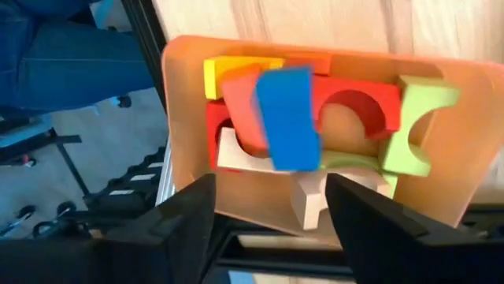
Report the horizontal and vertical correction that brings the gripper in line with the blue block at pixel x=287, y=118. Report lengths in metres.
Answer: Jog 0.012 metres to the right and 0.013 metres up.
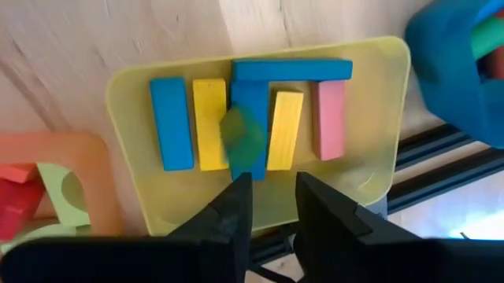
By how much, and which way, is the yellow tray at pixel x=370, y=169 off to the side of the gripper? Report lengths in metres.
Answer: 0.091 metres to the right, more or less.
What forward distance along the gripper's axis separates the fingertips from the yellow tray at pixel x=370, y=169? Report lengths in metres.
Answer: Estimated 0.098 metres.
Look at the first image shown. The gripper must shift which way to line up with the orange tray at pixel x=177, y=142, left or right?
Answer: Left, that's it.
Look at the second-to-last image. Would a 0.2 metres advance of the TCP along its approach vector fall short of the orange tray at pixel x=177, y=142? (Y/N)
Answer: N
